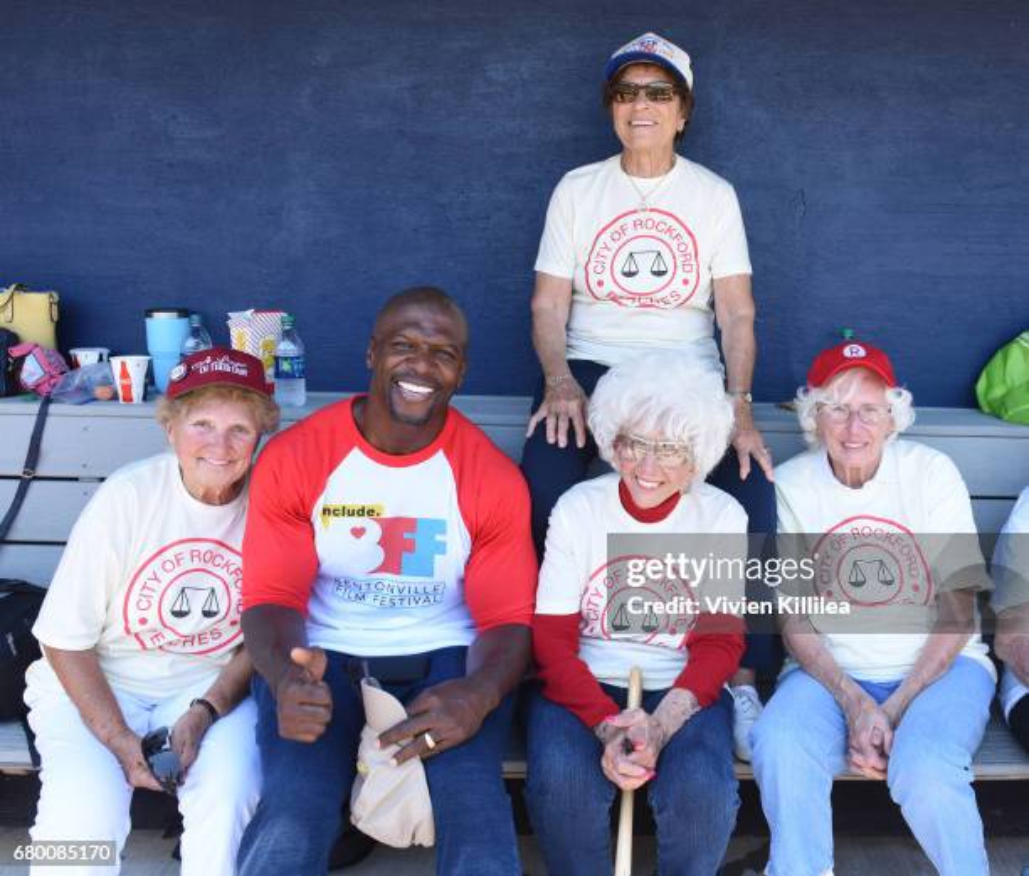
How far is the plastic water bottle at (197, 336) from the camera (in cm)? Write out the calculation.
Edges: (193, 312), (193, 353)
True span ≈ 12.5 cm
Span in the image = 353 − 312 = 41 px
Focal length ≈ 1080 px
Distance = focal length × true span ÷ span in the image = 1080 × 12.5 ÷ 41 = 329.3 cm
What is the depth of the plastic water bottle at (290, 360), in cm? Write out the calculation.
Edges: (290, 314), (290, 407)
True span ≈ 27.4 cm
Span in the image = 407 − 314 = 93 px
Distance = focal length × true span ÷ span in the image = 1080 × 27.4 ÷ 93 = 318.2 cm
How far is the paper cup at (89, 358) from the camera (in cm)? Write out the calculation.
Edges: (69, 356), (109, 355)
True span ≈ 12.4 cm
Span in the image = √((109 − 69)² + (356 − 355)²) = 40 px
Distance = focal length × true span ÷ span in the image = 1080 × 12.4 ÷ 40 = 334.8 cm
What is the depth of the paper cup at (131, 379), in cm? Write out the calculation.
Edges: (129, 354), (129, 403)
True span ≈ 14.1 cm
Span in the image = 403 − 354 = 49 px
Distance = focal length × true span ÷ span in the image = 1080 × 14.1 ÷ 49 = 310.8 cm
